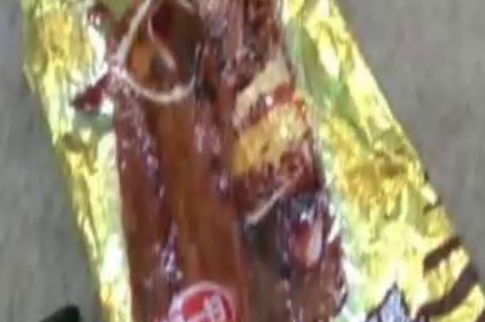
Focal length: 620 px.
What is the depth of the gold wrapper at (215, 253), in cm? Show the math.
Physical size ≈ 6.8 cm
Endpoints: (101, 298), (425, 172)
Apparent size = √((425 − 101)² + (298 − 172)²) = 348 px
Depth = focal length × physical size ÷ apparent size = 620 × 6.8 ÷ 348 = 12.1 cm
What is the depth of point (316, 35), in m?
0.135
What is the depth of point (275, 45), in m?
0.135
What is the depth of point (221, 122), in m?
0.130
